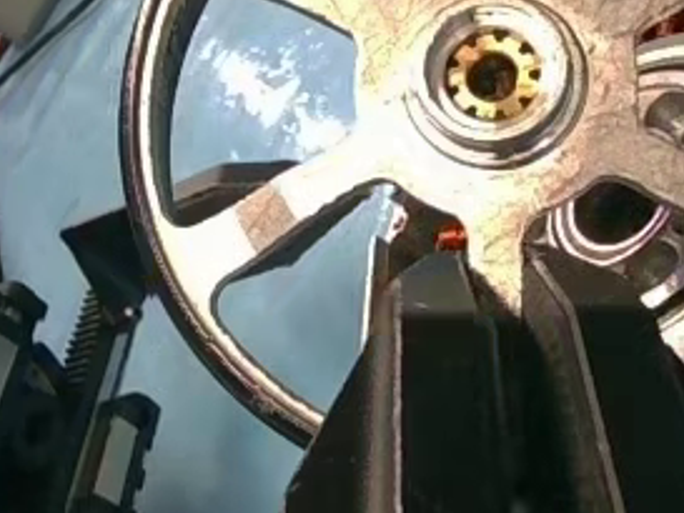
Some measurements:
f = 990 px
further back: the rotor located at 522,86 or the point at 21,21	point at 21,21
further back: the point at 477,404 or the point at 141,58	point at 141,58
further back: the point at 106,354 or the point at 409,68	point at 106,354
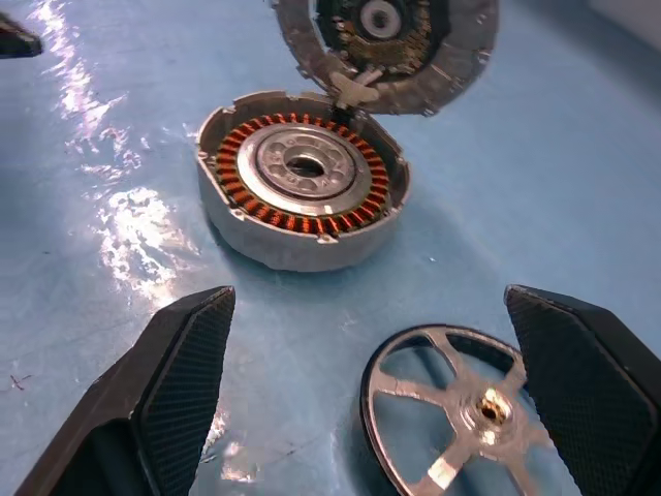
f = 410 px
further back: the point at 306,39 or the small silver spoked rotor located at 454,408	point at 306,39
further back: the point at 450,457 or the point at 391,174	point at 391,174
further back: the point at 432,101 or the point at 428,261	point at 428,261
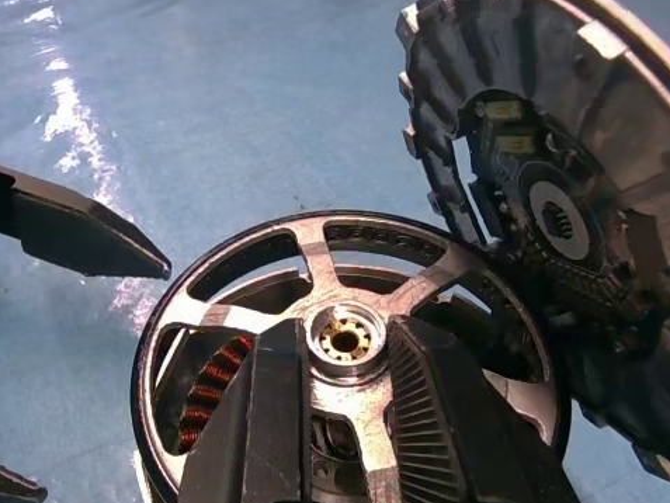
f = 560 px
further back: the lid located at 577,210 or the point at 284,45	point at 284,45
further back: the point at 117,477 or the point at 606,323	point at 117,477
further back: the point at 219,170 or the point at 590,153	point at 219,170
